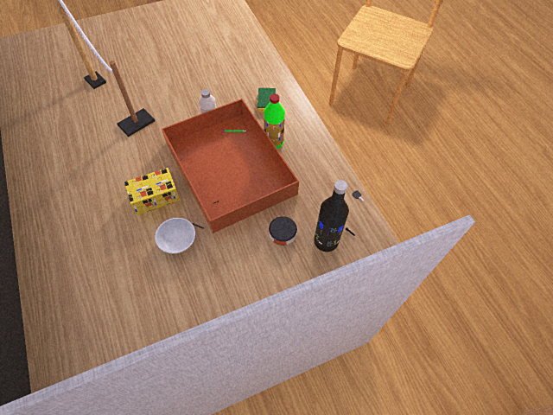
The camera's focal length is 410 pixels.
Input: Distance, the box at (151, 191) to the point at (300, 77)? Report lengths in cm.
Output: 182
Input: Tell me how far it is between the point at (198, 15) and the bottle at (332, 219). Report lengths in cm.
Output: 124
Input: I want the one farther from the camera, the point at (198, 15) or the bowl at (174, 235).
Output: point at (198, 15)
Input: Does the box at (151, 191) lie farther from the camera than the bottle at (332, 219)? (Y/N)
Output: Y
